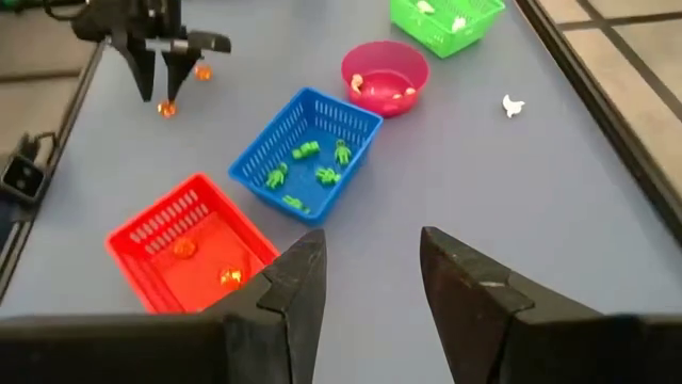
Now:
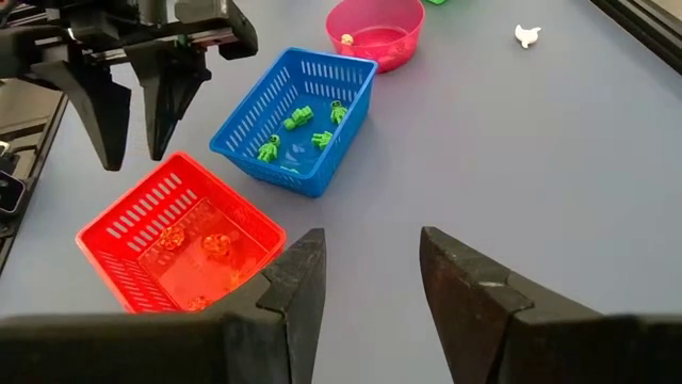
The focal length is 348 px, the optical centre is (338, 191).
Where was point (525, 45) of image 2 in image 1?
[510, 115]
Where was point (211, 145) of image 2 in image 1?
[230, 172]
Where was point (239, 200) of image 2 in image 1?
[252, 228]
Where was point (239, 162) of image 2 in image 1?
[252, 190]
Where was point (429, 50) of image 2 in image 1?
[428, 103]
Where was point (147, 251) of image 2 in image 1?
[161, 255]
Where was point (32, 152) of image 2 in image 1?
[50, 138]
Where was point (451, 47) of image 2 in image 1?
[447, 103]
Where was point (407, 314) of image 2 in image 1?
[379, 340]
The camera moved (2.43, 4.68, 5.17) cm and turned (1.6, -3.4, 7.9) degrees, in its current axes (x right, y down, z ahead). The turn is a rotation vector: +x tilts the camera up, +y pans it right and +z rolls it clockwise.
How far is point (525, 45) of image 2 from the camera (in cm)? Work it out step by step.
In image 1: (510, 115)
Lens distortion: small
With the camera's turn undone = (510, 115) rotated by (-1.6, 3.4, -7.9) degrees = (523, 98)
Disparity in y = 98 - 45 = 53 px
Pixels from centre = 98 - 191 = -93 px
Depth = (focal length × move down - pixels from centre × move ahead) / disparity = (348 × 4.68 - (-93) × 5.17) / 53 = (1628.64 - (-480.81)) / 53 = 2109.45 / 53 = 39.8 cm
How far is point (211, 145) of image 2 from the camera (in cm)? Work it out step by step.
In image 1: (230, 172)
Lens distortion: small
With the camera's turn undone = (230, 172) rotated by (-1.6, 3.4, -7.9) degrees = (251, 195)
Disparity in y = 195 - 145 = 50 px
Pixels from centre = 195 - 191 = 4 px
Depth = (focal length × move down - pixels from centre × move ahead) / disparity = (348 × 4.68 - 4 × 5.17) / 50 = (1628.64 - 20.68) / 50 = 1607.96 / 50 = 32.2 cm
